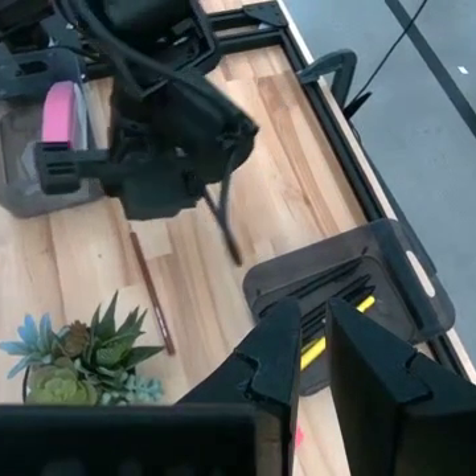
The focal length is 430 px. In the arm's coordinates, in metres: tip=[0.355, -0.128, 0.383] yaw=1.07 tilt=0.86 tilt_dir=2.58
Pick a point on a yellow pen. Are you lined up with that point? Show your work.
Yellow pen: at (315, 345)
Where the gripper would land if lowered vertically: (258, 434)
Offset right in the picture ~ 0.061 m
Offset up in the picture ~ 0.090 m
Picture right, in the arm's axes = (cos(yaw), sin(yaw)) = (cos(1.07), sin(1.07)) = (0.480, 0.877)
Picture up, in the arm's axes = (-sin(yaw), cos(yaw)) = (-0.877, 0.480)
Move = offset right * picture right + offset up * picture up = 0.061 * (0.480, 0.877) + 0.090 * (-0.877, 0.480) = (-0.050, 0.097) m
Goal = tip + move = (0.355, -0.128) + (-0.050, 0.097) = (0.305, -0.031) m
Length of the move = sqrt((-0.050)**2 + 0.097**2) = 0.109 m
Lined up (within 0.02 m)? 0.109 >= 0.02, so no
